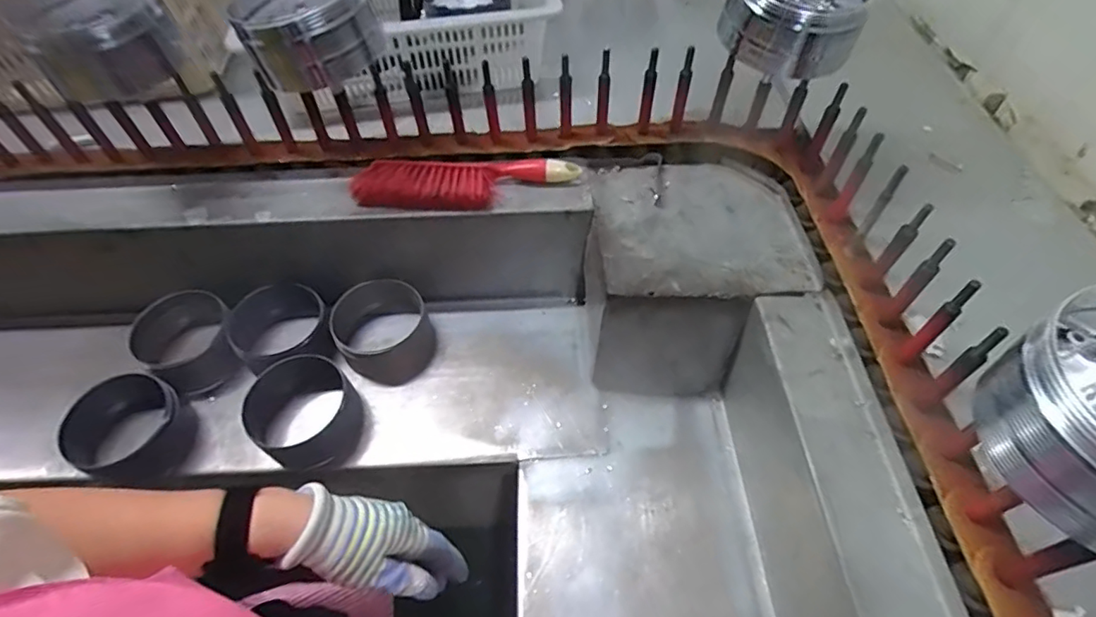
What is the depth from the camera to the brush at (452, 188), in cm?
75.7
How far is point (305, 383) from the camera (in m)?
0.708
